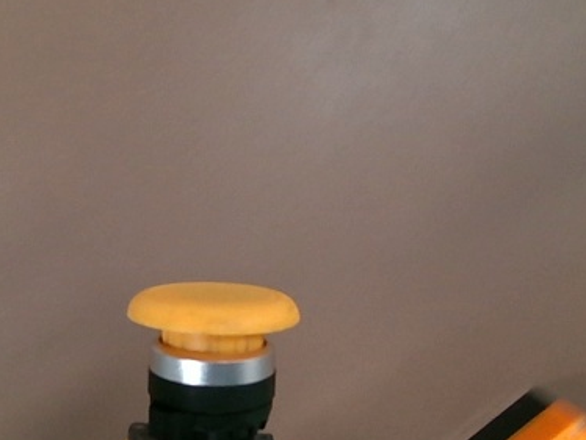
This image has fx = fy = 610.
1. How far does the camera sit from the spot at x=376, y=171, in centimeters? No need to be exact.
43 cm
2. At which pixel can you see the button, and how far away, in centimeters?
x=209, y=356, 13 cm
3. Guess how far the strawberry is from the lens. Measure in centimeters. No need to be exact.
I don't see any strawberry in this image.
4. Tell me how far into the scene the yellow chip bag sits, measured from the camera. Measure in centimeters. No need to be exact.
I can't spot any yellow chip bag.
